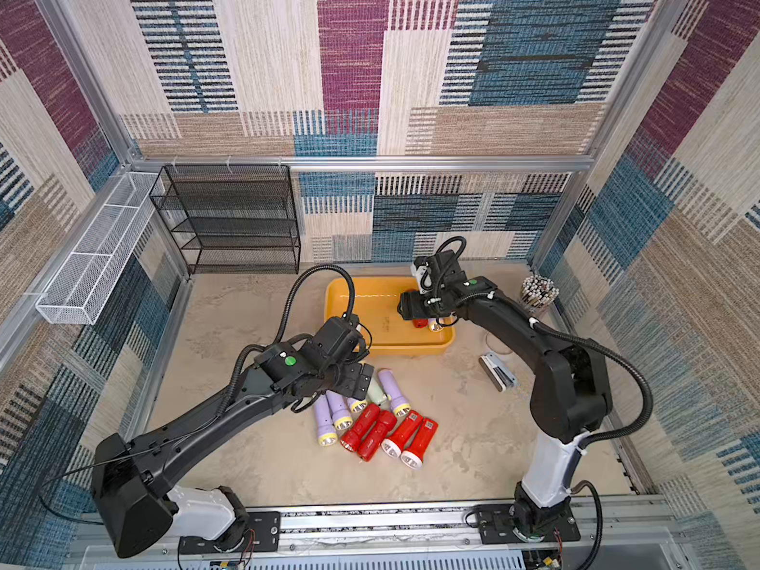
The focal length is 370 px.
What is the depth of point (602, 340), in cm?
95.7
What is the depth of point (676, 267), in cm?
72.9
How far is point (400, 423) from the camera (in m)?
0.875
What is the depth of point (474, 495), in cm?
80.4
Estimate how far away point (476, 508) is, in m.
0.767
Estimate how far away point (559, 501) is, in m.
0.644
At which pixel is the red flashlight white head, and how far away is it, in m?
(402, 435), 0.837 m
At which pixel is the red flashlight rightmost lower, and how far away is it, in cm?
(412, 456), 79.7 cm
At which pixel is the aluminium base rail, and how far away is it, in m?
(647, 549), 0.741 m
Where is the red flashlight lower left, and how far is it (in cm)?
(352, 439), 83.1 cm
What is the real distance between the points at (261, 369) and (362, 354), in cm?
17.3
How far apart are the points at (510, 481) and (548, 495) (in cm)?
20.2
